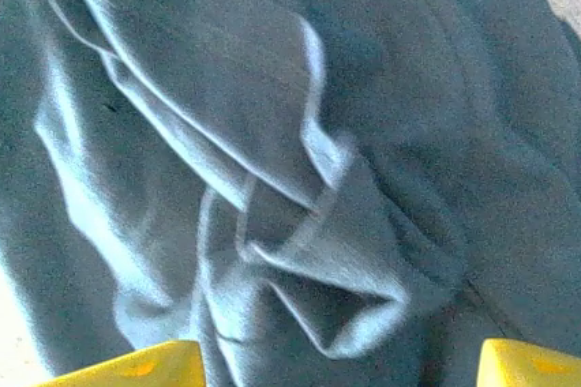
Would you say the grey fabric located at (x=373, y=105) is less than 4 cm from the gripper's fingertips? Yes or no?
No.

